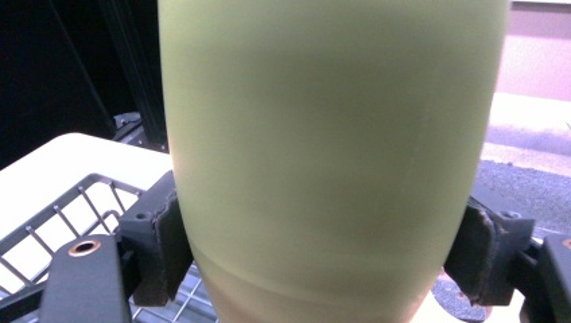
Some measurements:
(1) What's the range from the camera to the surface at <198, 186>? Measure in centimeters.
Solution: 6.0 centimeters.
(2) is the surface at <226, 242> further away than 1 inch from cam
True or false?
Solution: True.
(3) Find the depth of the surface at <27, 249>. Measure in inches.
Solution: 11.5 inches.
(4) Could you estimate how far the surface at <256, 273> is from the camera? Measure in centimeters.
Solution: 6.3 centimeters.
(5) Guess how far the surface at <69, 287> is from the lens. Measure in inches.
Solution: 2.1 inches.
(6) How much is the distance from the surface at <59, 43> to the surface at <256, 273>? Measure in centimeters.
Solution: 128.1 centimeters.
